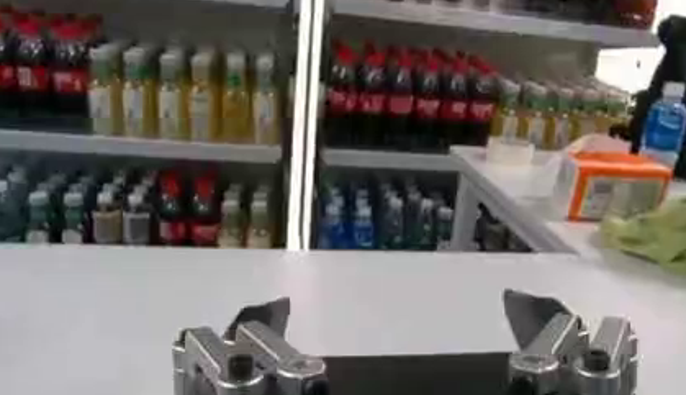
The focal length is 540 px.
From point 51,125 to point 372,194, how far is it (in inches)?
31.34

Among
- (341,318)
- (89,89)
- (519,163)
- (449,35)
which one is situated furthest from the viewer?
(449,35)

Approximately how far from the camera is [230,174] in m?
1.51

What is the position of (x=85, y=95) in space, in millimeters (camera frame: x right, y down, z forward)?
(-579, -230, 1273)

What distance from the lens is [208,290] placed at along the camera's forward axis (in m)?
0.51

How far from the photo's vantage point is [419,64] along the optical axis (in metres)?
1.37

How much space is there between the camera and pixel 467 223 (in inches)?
48.34

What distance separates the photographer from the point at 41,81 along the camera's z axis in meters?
1.24

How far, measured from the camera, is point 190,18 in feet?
5.09

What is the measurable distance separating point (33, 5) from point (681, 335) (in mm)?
1639

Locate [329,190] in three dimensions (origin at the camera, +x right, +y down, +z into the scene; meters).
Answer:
(-0.032, -0.018, 1.499)

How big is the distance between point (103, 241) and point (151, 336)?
1.00 m

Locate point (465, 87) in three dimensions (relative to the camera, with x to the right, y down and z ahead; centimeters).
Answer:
(31.1, -27.6, 134.4)

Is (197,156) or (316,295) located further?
(197,156)

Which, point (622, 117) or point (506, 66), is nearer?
point (622, 117)

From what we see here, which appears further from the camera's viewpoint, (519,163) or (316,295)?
(519,163)

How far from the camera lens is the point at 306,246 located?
1294 millimetres

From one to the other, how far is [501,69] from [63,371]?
5.022ft

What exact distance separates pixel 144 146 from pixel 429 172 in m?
0.78

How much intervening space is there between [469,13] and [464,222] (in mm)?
502

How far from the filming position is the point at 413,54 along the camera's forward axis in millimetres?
1417

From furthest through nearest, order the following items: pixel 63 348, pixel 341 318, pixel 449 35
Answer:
1. pixel 449 35
2. pixel 341 318
3. pixel 63 348

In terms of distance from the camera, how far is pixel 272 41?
160.9 centimetres
